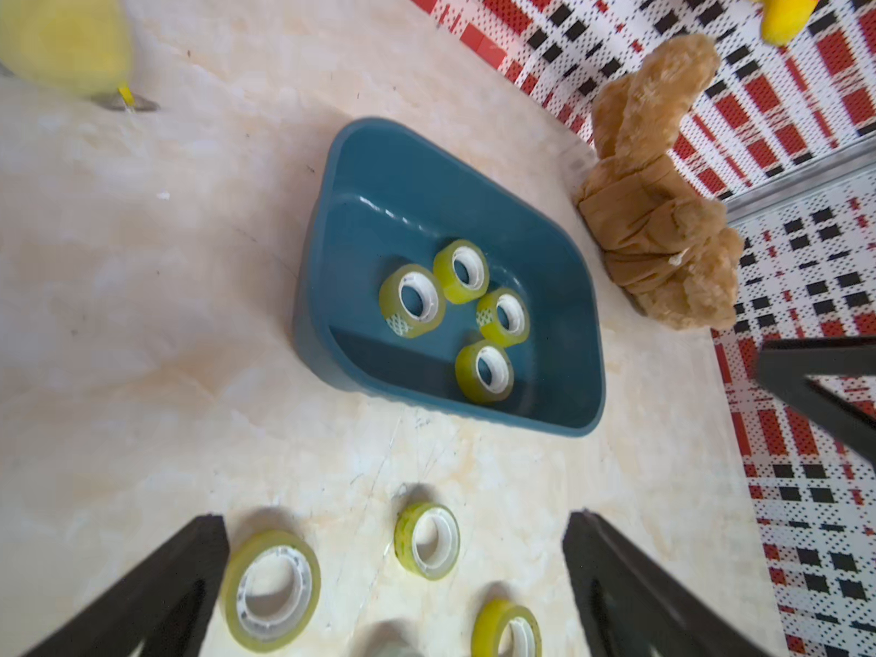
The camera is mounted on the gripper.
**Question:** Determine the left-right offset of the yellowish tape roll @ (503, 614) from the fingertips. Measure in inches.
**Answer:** Right 2.8 in

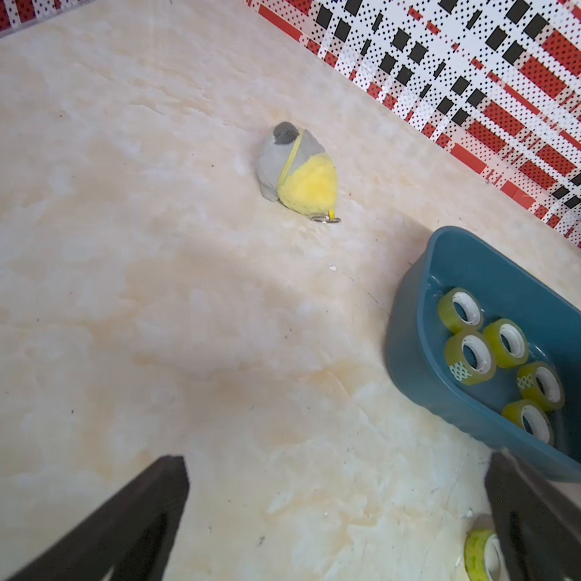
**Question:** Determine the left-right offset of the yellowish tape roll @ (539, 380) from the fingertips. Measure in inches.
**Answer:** Right 9.0 in

